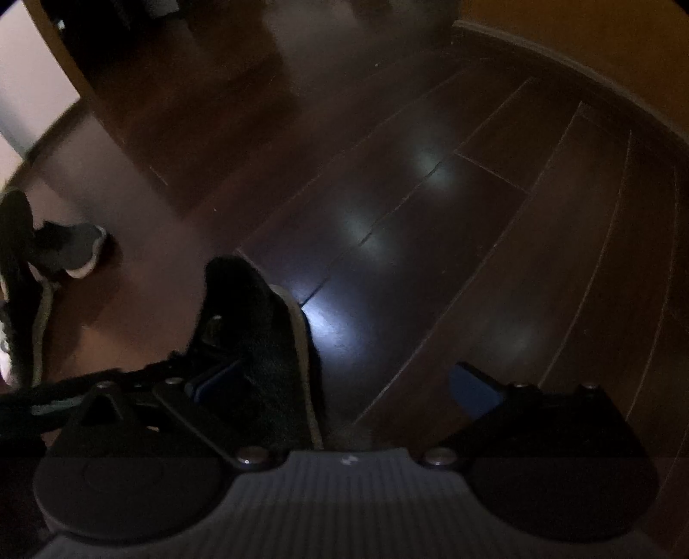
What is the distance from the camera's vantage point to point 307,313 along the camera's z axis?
307 millimetres

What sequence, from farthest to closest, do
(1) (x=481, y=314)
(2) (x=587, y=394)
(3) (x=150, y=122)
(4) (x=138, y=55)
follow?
(4) (x=138, y=55) → (3) (x=150, y=122) → (1) (x=481, y=314) → (2) (x=587, y=394)

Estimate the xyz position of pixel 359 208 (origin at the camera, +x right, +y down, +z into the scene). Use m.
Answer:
(0.013, -0.093, 0.354)

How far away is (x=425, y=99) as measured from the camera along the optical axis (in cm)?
43.8

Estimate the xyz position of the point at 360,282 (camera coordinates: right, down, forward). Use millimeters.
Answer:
(12, -7, 314)

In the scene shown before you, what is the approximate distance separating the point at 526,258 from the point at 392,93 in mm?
351

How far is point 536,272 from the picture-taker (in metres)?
0.29

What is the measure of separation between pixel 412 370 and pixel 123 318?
362 mm

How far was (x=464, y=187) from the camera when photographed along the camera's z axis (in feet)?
1.14

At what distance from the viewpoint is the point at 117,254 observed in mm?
399

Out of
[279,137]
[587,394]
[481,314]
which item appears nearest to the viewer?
[587,394]

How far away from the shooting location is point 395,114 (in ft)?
1.40

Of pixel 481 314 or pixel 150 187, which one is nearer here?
pixel 481 314

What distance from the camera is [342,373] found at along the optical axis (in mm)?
278

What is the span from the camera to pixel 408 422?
25.0cm

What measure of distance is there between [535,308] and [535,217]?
0.12 metres

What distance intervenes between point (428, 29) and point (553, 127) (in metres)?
0.47

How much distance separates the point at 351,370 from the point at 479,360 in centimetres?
11.5

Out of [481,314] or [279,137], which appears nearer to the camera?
[481,314]

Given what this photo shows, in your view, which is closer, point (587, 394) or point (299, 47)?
point (587, 394)

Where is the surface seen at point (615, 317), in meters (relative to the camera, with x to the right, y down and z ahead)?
(0.285, 0.030, 0.251)

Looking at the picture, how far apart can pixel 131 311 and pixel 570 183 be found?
23.67 inches

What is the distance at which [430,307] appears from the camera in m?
0.29
